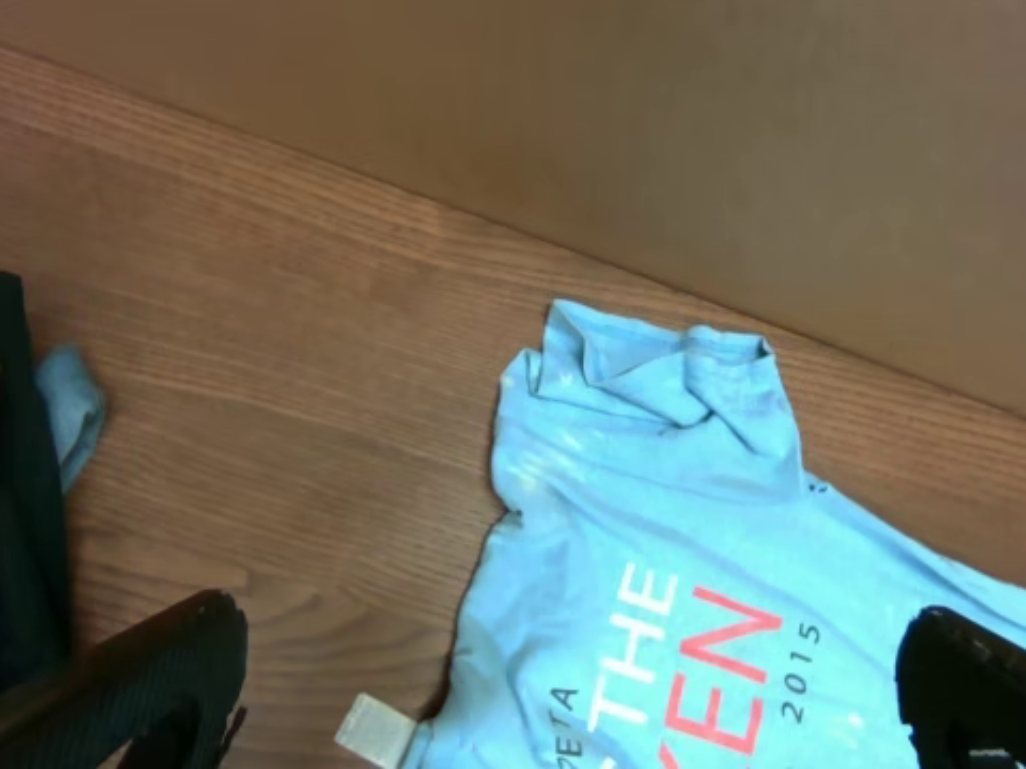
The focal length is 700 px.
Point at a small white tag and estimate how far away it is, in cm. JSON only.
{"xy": [377, 727], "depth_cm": 36.3}
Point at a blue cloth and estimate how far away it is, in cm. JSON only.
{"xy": [73, 398], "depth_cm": 33.5}
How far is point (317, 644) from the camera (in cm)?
36.9
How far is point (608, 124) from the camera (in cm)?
35.5
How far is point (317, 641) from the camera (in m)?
0.37
